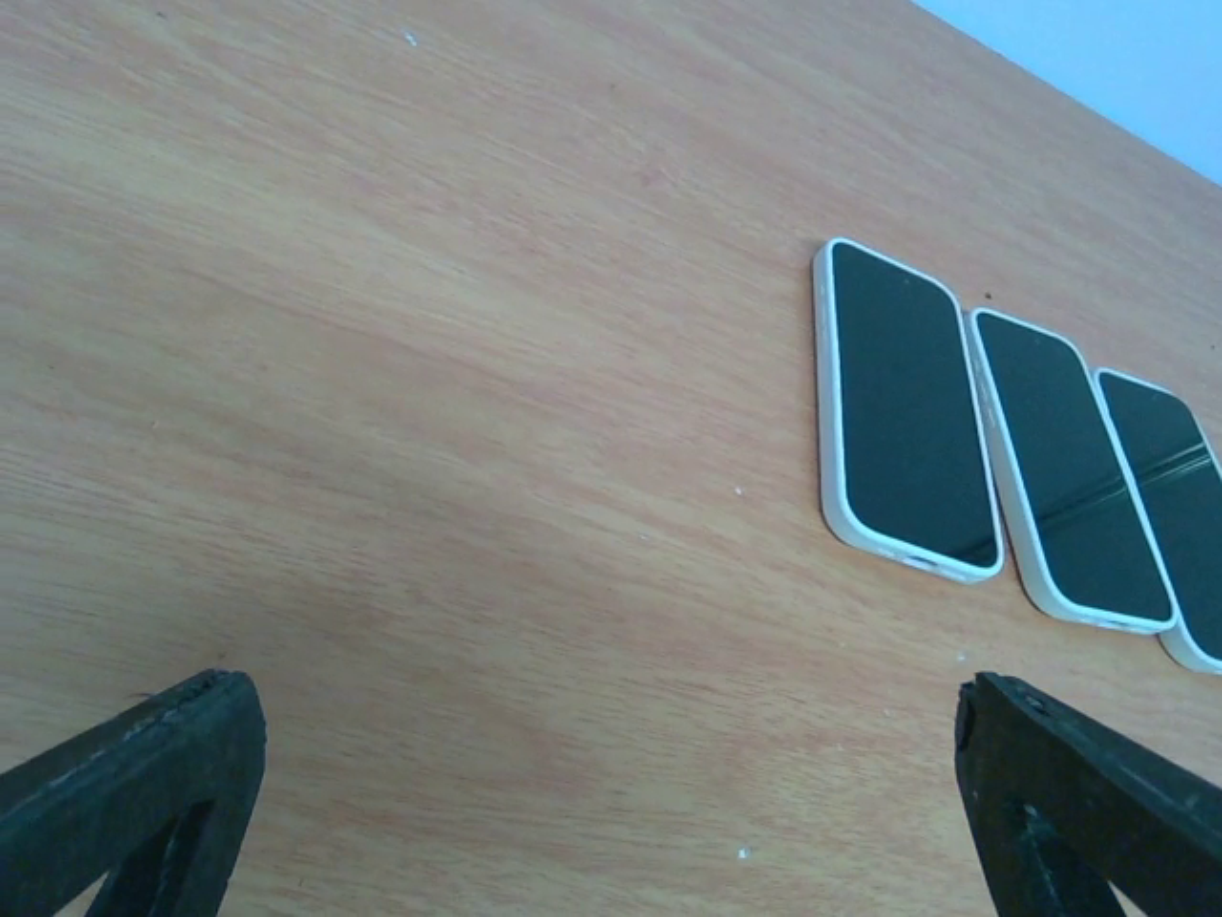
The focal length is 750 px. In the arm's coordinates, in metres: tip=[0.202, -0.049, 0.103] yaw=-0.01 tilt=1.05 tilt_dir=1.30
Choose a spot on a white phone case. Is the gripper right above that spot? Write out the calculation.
White phone case: at (850, 530)
Going straight down, the gripper lands at: (432, 795)
Gap right in the image ≈ 0.129 m
Gap up in the image ≈ 0.090 m
Image right, in the arm's axes = (cos(yaw), sin(yaw)) = (cos(-0.01), sin(-0.01)) = (1.000, -0.010)
Image up, in the arm's axes = (-sin(yaw), cos(yaw)) = (0.010, 1.000)
Move = gap right * image right + gap up * image up = 0.129 * (1.000, -0.010) + 0.090 * (0.010, 1.000) = (0.130, 0.089) m
Target = tip + move = (0.202, -0.049) + (0.130, 0.089) = (0.332, 0.040) m
Distance to move = sqrt(0.130^2 + 0.089^2) = 0.158 m
Lined up (within 0.02 m)? 0.158 >= 0.02, so no
